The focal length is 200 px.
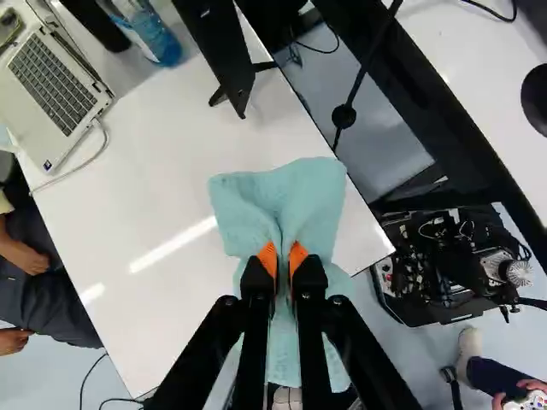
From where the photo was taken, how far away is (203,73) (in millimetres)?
406

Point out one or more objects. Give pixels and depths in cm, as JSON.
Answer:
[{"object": "laptop", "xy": [55, 89], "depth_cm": 41.8}, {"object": "towel", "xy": [311, 200], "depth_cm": 20.2}, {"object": "blue bottle", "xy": [153, 33], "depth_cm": 34.4}, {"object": "black stand", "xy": [225, 56], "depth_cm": 24.5}]

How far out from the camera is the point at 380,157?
3.732 feet

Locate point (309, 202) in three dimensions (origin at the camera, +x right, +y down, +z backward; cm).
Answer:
(2.8, -1.1, -20.2)

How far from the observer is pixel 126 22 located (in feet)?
1.01

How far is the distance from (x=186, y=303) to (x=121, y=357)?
176 millimetres

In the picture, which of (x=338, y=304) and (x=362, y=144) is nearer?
(x=338, y=304)

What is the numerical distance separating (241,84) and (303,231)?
0.25 m

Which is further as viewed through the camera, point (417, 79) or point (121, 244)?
point (121, 244)

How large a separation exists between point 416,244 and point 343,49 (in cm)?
115.6

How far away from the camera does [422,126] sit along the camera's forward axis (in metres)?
0.33

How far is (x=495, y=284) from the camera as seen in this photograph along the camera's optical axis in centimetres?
70.2

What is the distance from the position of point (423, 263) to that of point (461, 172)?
0.78 metres

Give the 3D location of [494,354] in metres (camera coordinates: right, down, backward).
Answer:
(1.146, 0.760, -1.048)

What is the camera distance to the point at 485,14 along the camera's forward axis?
0.21 meters

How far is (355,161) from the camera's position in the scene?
114.8 cm

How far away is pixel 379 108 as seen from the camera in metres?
1.14

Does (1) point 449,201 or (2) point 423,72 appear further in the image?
(1) point 449,201
